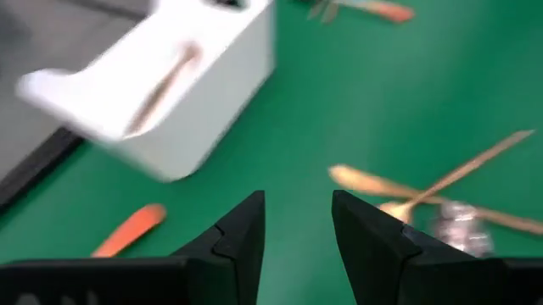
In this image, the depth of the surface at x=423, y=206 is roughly 21.2 cm.
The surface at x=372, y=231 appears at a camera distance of 7.3 cm.
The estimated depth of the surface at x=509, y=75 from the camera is 27.0 cm.
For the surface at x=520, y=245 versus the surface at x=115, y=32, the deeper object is the surface at x=115, y=32.
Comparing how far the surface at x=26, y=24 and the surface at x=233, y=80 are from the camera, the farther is the surface at x=26, y=24.
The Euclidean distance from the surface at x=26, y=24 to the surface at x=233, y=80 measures 294.9 cm.
